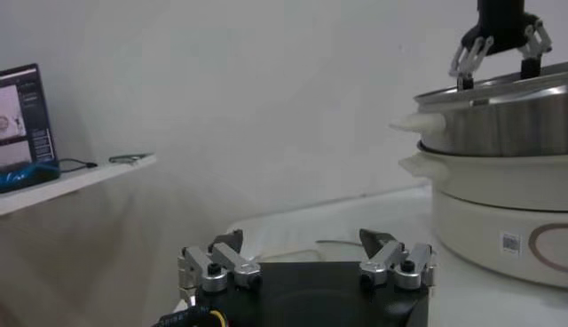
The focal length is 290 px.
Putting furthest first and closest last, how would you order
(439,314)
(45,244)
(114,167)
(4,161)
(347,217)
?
(45,244) → (4,161) → (347,217) → (114,167) → (439,314)

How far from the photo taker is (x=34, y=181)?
466 millimetres

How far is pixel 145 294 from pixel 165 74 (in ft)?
2.006

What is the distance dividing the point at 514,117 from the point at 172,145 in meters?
0.686

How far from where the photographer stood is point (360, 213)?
0.615 metres

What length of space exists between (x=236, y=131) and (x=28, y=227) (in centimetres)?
68.1

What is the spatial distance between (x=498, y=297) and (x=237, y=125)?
0.582 m

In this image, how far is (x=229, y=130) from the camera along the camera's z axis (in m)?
0.716

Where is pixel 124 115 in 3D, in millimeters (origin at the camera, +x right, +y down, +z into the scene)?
(-413, -130, 737)

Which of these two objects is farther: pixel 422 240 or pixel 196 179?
pixel 196 179

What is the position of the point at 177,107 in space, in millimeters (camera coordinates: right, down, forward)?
(-269, -144, 719)

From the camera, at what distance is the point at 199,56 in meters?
0.691

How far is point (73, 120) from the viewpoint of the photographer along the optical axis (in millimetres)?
755

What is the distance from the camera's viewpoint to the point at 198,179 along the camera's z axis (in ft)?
2.453

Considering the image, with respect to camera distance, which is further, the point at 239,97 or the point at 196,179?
the point at 196,179

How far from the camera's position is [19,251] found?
33.23 inches

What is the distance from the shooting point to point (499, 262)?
1.070 ft

